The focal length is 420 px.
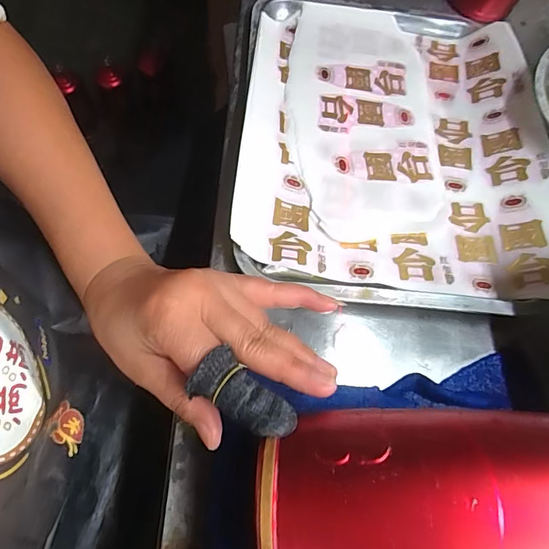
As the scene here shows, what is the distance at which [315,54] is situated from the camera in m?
0.437

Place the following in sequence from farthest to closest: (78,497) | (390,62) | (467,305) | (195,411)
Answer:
(390,62) > (467,305) > (78,497) > (195,411)

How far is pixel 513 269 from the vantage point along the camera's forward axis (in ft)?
1.147

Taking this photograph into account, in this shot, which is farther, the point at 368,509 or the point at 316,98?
the point at 316,98

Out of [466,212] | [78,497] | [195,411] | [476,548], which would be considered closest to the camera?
[476,548]

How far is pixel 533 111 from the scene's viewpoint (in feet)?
1.324

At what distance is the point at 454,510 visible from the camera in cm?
17.9

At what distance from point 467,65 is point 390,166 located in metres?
0.167

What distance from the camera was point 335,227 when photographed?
1.145 ft

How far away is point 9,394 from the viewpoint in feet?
0.733

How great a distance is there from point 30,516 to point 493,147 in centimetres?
44.6

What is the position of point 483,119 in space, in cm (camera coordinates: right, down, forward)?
(20.0, -14.9, 42.3)

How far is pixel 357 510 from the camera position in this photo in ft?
0.607

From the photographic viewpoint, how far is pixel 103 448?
0.284 meters

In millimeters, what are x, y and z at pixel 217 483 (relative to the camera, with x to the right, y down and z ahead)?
(-34, 124, 243)

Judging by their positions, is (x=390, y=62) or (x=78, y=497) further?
(x=390, y=62)

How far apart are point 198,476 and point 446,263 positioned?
249 millimetres

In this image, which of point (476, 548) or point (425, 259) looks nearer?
point (476, 548)

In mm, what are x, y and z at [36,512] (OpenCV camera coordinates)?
(-111, 112, 187)

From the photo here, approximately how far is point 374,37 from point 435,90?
87 mm

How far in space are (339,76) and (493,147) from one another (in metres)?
0.160

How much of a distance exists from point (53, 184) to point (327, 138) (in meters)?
0.235

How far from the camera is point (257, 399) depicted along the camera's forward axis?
198mm
